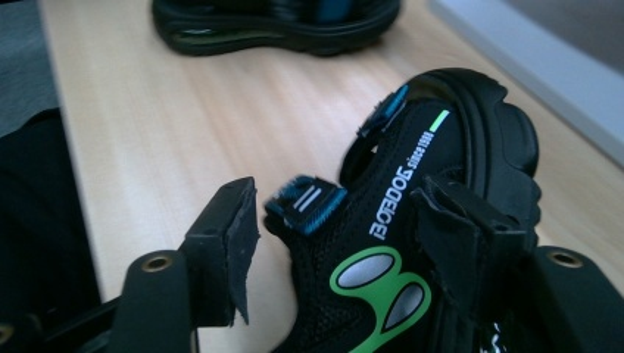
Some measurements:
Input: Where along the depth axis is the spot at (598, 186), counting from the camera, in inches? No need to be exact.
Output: I'd say 8 inches.
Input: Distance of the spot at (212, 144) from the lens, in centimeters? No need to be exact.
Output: Its depth is about 20 centimeters.
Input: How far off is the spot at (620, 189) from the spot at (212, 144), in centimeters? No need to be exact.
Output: About 26 centimeters.
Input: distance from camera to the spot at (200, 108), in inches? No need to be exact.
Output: The depth is 9 inches.
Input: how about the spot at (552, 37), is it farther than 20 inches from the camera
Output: nope
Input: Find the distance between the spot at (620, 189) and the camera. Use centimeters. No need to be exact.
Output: Roughly 20 centimeters.
